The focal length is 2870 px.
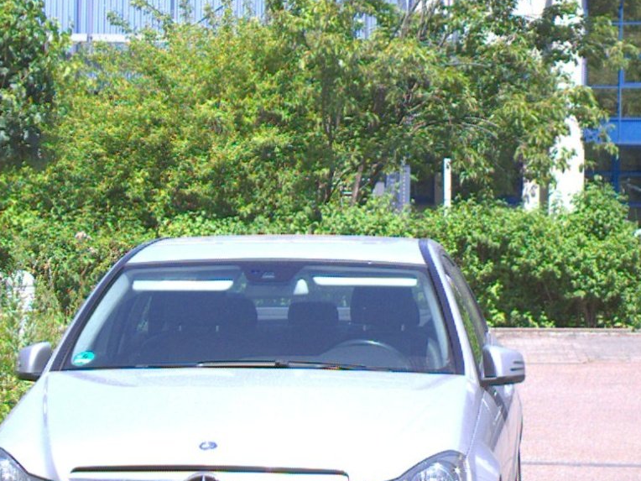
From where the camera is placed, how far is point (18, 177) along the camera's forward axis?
103 feet

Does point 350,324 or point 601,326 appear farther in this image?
point 601,326

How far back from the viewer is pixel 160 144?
35483 millimetres

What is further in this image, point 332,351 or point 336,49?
point 336,49

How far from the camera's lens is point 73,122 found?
102 ft

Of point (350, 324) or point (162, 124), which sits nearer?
point (350, 324)

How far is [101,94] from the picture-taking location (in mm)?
36768

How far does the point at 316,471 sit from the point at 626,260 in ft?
82.0

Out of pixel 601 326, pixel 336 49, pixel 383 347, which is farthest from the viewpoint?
pixel 336 49

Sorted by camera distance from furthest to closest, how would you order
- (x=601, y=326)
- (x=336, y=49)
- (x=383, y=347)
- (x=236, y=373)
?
(x=336, y=49) > (x=601, y=326) > (x=383, y=347) > (x=236, y=373)

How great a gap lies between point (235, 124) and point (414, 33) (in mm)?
3811

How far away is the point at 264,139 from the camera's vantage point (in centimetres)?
3486

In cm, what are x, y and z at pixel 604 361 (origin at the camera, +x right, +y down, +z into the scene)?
(282, 119, 2868)

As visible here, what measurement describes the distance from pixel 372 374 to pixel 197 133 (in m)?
24.9

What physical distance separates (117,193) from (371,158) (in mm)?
3214

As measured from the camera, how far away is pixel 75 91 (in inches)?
1231

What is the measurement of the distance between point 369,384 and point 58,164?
21.9 m

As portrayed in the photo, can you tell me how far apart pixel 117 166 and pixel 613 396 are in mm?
12063

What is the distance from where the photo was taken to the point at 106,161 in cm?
3562

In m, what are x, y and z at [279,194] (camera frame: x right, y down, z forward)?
(-0.49, -0.55, 34.67)

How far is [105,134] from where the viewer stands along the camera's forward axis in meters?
36.4

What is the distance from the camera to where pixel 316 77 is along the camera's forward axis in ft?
117

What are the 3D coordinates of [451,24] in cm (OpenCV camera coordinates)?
(169, -276, 3721)
